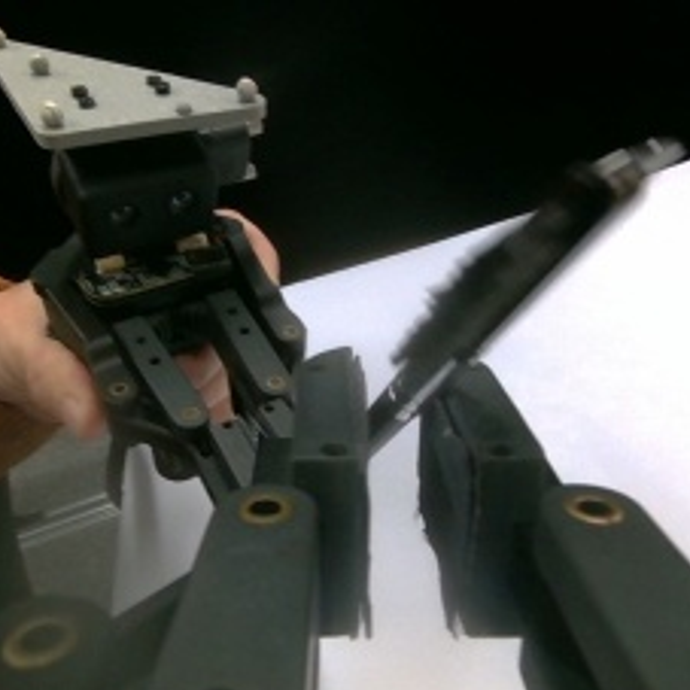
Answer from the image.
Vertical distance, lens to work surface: 23 cm
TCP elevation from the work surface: 16 cm
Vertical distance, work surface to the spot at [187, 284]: 14 cm
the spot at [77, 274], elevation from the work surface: 16 cm
